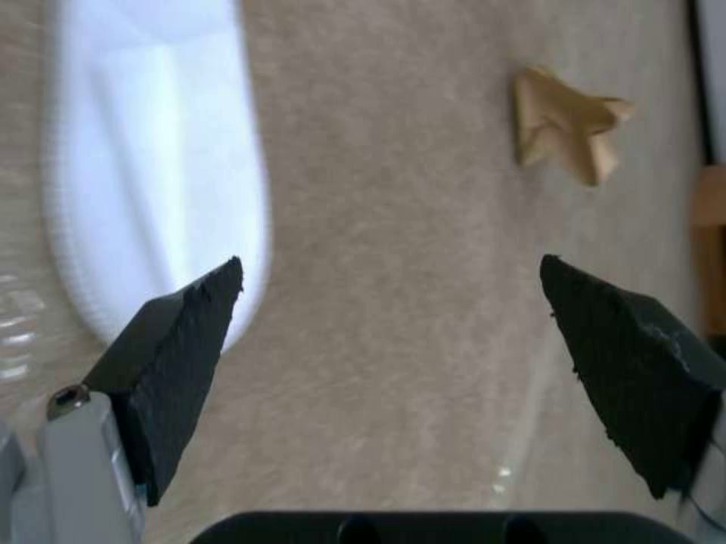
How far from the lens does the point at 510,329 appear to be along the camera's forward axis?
0.487 metres

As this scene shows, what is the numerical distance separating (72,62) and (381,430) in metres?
0.287

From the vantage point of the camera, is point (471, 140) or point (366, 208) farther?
point (471, 140)

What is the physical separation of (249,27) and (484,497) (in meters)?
0.434

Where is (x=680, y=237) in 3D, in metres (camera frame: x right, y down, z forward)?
(1.120, -0.081, 1.295)

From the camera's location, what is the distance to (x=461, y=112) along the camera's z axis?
0.431 meters

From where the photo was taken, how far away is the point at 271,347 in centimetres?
26.3

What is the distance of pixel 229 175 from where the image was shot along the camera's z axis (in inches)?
9.40

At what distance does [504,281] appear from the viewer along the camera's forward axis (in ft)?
1.578

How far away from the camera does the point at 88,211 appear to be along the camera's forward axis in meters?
0.191

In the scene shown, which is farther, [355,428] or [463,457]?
[463,457]

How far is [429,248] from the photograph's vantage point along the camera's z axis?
382 mm

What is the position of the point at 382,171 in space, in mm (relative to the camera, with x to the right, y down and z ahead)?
(18, -67, 342)

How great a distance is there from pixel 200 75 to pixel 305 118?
0.267 ft

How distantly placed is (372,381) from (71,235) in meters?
0.226

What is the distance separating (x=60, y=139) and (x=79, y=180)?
0.017 metres

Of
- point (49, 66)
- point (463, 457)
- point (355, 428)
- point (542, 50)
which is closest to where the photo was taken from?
point (49, 66)

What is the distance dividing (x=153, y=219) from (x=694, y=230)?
5.859 feet

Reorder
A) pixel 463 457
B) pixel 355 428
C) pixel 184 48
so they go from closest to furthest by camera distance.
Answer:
pixel 184 48
pixel 355 428
pixel 463 457

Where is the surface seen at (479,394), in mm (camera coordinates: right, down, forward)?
(137, 112, 433)

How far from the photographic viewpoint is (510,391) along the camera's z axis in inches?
18.94

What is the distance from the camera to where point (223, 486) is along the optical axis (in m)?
0.237

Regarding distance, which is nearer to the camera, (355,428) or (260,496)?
(260,496)
